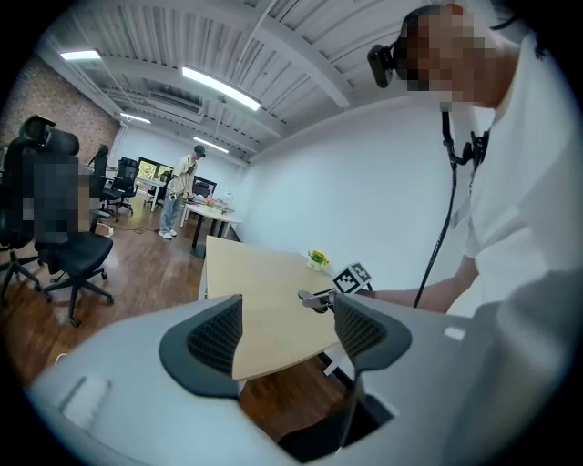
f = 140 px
I need to know which of pixel (x=412, y=259) and pixel (x=359, y=268) is farther from the camera. pixel (x=412, y=259)
Camera distance of pixel (x=338, y=174)? (in feet) Roughly is fine. 5
From the camera's point of view, is pixel (x=343, y=238) more than 7 ft away? Answer yes or no. no
Which is closer: pixel (x=252, y=163), pixel (x=192, y=247)? pixel (x=192, y=247)
Along the viewing direction, how far away is pixel (x=187, y=255)? (in feet) Roughly is fine. 6
